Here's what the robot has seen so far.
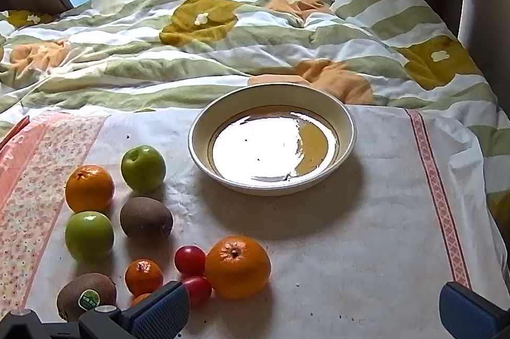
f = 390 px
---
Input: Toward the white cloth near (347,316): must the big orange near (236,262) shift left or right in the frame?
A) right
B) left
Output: A) right
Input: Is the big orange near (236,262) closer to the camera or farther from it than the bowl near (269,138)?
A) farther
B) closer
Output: B) closer
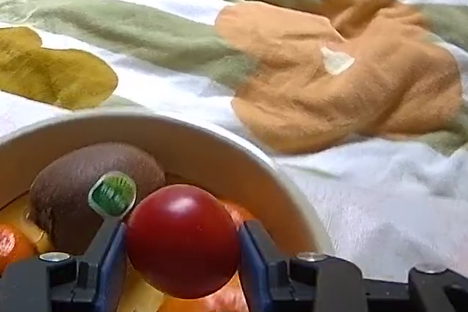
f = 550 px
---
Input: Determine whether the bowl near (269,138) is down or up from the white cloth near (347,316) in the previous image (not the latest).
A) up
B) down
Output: A) up
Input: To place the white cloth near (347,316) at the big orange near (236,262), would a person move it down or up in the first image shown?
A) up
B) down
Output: A) up
